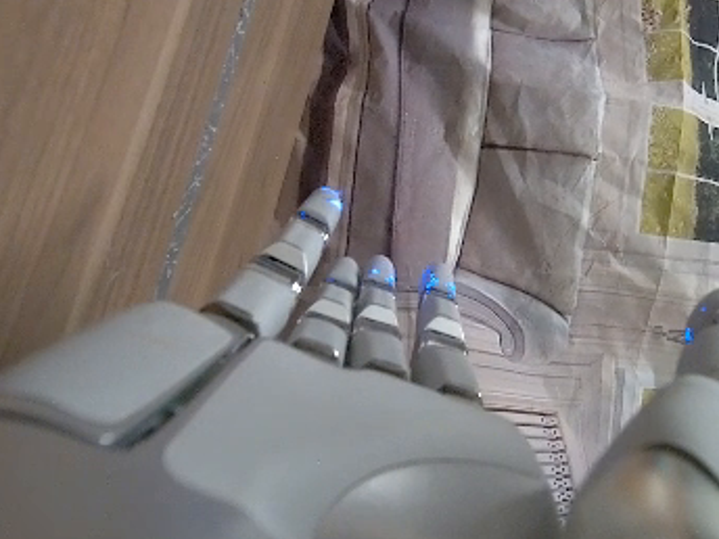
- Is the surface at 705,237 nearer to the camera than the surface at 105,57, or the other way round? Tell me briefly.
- the surface at 105,57
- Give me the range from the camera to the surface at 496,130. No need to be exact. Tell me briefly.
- 574 millimetres or so.
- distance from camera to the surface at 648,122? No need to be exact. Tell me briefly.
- Maybe 533 millimetres.
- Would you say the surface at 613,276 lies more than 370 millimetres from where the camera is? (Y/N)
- Y
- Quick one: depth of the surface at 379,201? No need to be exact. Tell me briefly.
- It's 550 millimetres away.
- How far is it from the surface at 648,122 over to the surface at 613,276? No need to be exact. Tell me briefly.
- The distance is about 185 millimetres.
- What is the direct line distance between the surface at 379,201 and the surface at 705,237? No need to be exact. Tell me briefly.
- Estimated: 407 millimetres.
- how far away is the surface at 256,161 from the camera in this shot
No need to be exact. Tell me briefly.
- 448 millimetres, roughly.
